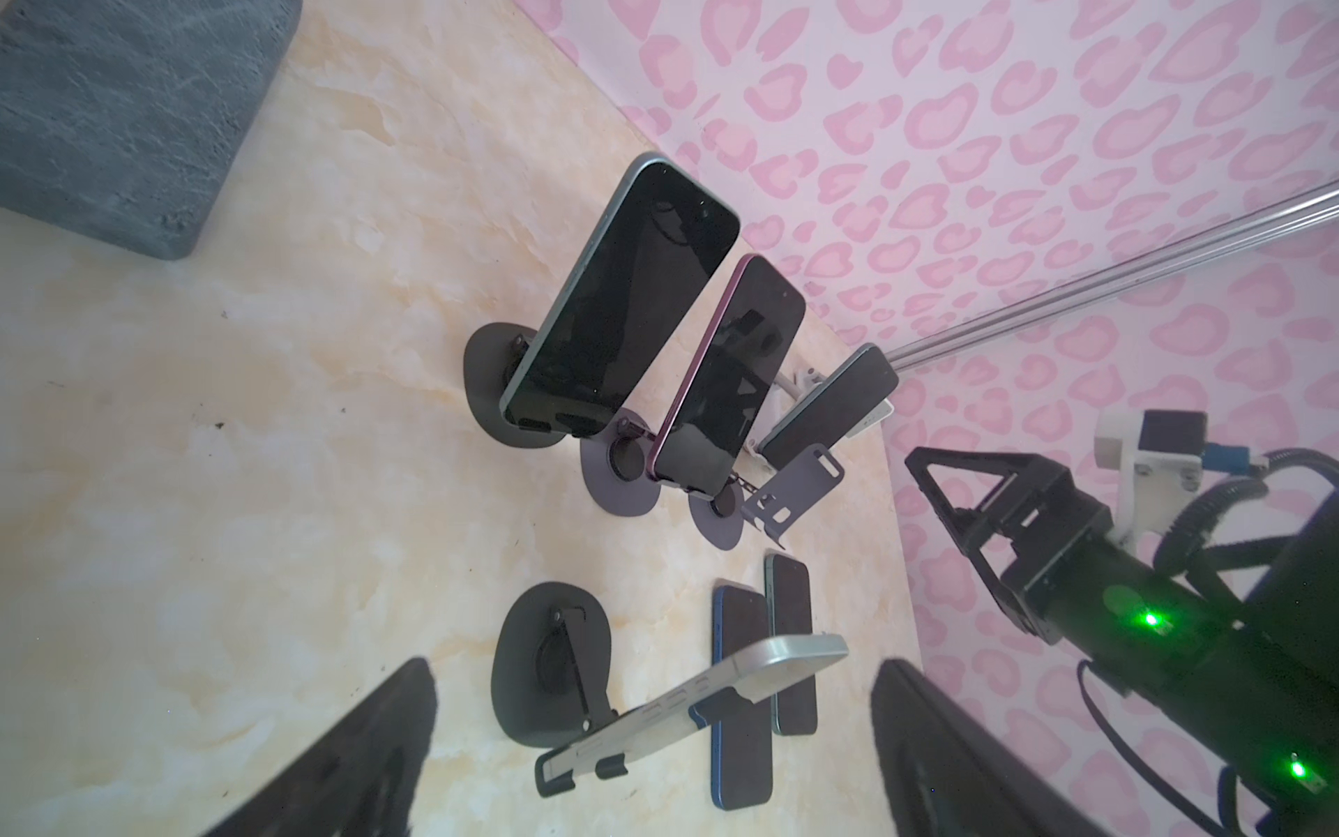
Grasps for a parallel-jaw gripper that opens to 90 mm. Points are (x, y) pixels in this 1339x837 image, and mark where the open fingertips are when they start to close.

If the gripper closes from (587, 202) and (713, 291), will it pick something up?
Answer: Yes

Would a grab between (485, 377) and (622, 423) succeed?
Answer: No

